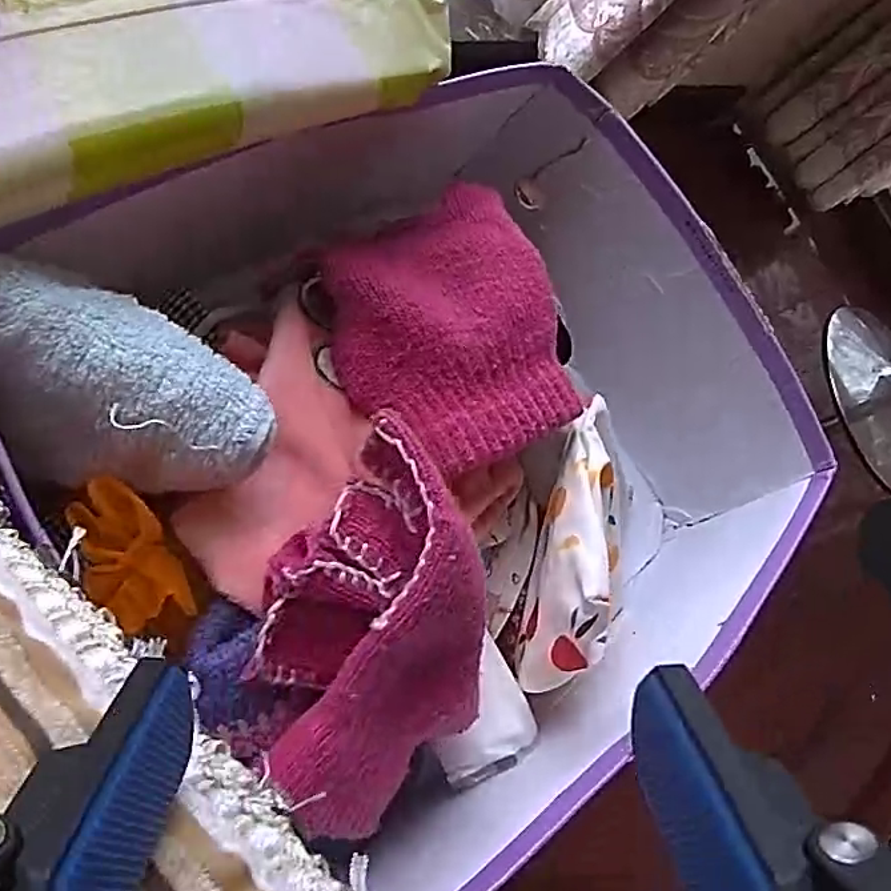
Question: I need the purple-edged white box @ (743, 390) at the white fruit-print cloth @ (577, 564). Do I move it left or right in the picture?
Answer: Left.

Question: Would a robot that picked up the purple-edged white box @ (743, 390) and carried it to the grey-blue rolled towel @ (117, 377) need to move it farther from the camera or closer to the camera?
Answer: Closer.

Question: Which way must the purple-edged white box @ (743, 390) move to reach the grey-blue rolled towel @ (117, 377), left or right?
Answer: Left.

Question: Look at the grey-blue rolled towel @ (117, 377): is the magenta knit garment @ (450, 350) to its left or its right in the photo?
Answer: Right.

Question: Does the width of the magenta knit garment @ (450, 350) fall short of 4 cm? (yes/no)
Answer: No.

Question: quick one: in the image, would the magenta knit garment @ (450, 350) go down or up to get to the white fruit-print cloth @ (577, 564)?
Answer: Down.

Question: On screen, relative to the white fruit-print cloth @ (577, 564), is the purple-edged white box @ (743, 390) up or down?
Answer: Up.

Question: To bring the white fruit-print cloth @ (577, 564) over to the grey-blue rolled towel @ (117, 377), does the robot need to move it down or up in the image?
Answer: Up.

